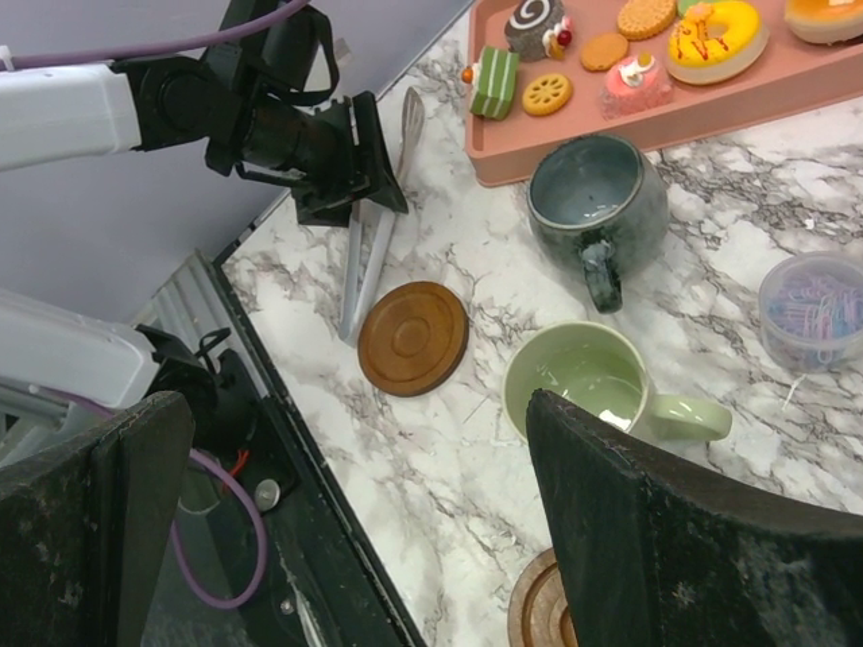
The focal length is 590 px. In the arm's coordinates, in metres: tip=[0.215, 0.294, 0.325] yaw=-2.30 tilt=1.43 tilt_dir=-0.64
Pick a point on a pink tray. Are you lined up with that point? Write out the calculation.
Pink tray: at (804, 77)
Where the gripper would land, going straight down: (616, 562)
Gap right in the picture ≈ 0.199 m
Gap up in the picture ≈ 0.298 m
Picture right, in the arm's axes = (cos(yaw), sin(yaw)) = (cos(-2.30), sin(-2.30)) = (-0.666, -0.746)
Picture up, in the arm's axes = (-sin(yaw), cos(yaw)) = (0.746, -0.666)
Move = gap right × picture right + gap up × picture up = 0.199 × (-0.666, -0.746) + 0.298 × (0.746, -0.666) = (0.090, -0.347) m
Goal = tip + move = (0.215, 0.294) + (0.090, -0.347) = (0.305, -0.053) m
Distance to move = √(0.090² + (-0.347)²) = 0.358 m
Lined up (within 0.02 m)? 0.358 ≥ 0.02, so no
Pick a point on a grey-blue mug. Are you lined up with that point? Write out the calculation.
Grey-blue mug: at (598, 189)
Where the gripper would land, going straight down: (616, 562)
Gap right in the picture ≈ 0.052 m (measured parallel to the ground, though from here the point appears left of the landing spot)
Gap up in the picture ≈ 0.239 m
Picture right, in the arm's axes = (cos(yaw), sin(yaw)) = (cos(-2.30), sin(-2.30)) = (-0.666, -0.746)
Picture up, in the arm's axes = (-sin(yaw), cos(yaw)) = (0.746, -0.666)
Move = gap right × picture right + gap up × picture up = 0.052 × (-0.666, -0.746) + 0.239 × (0.746, -0.666) = (0.144, -0.198) m
Goal = tip + move = (0.215, 0.294) + (0.144, -0.198) = (0.359, 0.096) m
Distance to move = √(0.144² + (-0.198)²) = 0.245 m
Lined up (within 0.02 m)? 0.245 ≥ 0.02, so no
